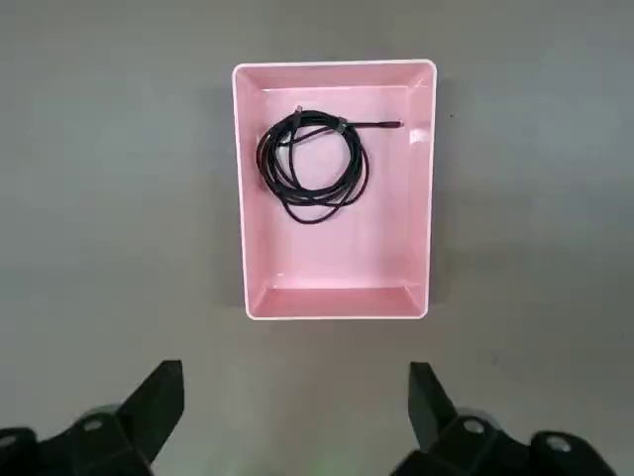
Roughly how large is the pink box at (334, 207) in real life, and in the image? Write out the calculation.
Physical span ≈ 32.4 cm
Opposite edges: (334, 62), (334, 318)
Span in the image = 318 - 62 = 256 px
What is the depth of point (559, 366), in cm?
62.9
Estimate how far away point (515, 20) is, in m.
0.521
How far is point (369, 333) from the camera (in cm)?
62.3
